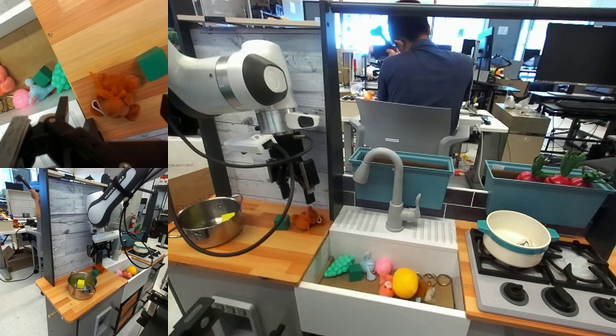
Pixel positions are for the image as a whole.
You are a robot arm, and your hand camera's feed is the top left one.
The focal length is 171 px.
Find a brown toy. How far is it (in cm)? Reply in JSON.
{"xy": [113, 103], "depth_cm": 21.2}
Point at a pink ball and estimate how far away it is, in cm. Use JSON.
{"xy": [21, 98], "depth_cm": 34.7}
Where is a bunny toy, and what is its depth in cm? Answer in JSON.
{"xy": [0, 76], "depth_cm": 34.4}
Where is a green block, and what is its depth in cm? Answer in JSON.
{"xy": [156, 65], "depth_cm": 18.6}
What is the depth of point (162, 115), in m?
0.160
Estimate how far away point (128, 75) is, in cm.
20.7
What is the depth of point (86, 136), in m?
0.090
